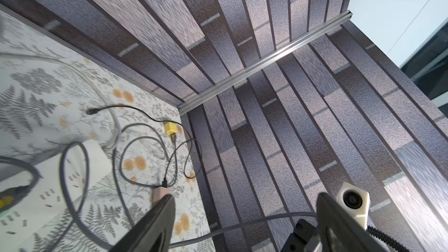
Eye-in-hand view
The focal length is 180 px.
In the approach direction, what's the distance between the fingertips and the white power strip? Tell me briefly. About 9.3 centimeters.
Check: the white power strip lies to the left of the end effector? yes
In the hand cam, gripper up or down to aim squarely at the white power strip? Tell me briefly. Head down to aim at the white power strip.
